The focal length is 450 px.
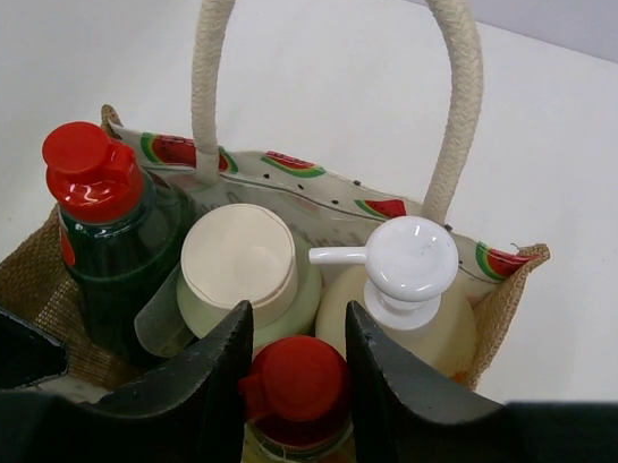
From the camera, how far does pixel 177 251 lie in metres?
0.192

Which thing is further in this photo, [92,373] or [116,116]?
[92,373]

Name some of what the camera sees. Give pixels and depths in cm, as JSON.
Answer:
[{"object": "dark green bottle", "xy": [118, 269], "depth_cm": 17.6}, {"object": "canvas bag", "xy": [509, 298], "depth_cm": 17.5}, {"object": "peach pump bottle", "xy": [407, 258], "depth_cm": 14.2}]

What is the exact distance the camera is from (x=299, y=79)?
1.434 ft

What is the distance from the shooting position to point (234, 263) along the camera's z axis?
7.05 inches

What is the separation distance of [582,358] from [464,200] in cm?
14.9

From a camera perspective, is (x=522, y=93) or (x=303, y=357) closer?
(x=303, y=357)

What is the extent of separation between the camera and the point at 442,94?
433 millimetres

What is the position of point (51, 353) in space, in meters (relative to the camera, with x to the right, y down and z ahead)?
(-0.095, 0.045, 0.162)

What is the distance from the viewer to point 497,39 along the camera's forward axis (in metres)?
0.471

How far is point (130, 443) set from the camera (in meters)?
0.045

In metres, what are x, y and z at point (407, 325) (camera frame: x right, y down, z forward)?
(0.038, 0.036, 0.168)

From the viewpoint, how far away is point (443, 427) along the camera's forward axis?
0.163 ft

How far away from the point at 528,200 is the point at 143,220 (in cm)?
32.9

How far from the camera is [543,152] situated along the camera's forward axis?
1.325 feet

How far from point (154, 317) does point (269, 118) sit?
250 millimetres

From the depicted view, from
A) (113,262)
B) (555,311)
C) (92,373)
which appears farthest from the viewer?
(555,311)

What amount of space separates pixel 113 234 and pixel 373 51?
0.373m
